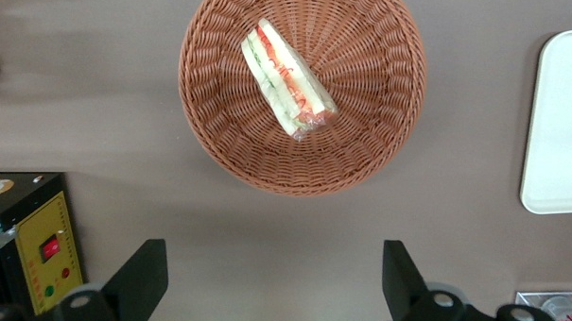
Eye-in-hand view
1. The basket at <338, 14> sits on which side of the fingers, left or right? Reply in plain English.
Aligning the TCP with the basket at <338, 14> requires a shift to the right.
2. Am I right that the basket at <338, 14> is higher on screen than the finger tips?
Yes.
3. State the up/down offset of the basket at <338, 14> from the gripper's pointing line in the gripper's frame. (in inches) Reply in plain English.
In the end effector frame, the vertical misalignment between the approach axis and the basket at <338, 14> is 5.6 inches up.
